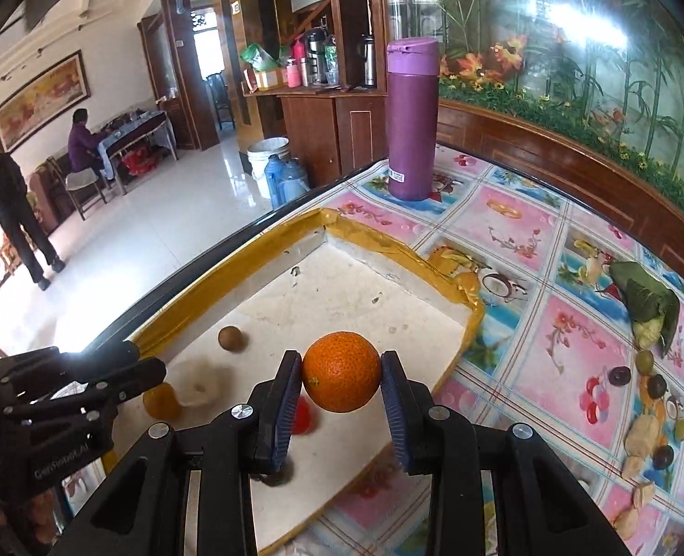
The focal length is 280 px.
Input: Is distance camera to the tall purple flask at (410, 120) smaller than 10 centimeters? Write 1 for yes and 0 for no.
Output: 0
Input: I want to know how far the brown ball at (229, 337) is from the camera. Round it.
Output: 21 centimeters.
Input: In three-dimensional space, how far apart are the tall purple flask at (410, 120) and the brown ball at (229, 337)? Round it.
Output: 31 centimeters.
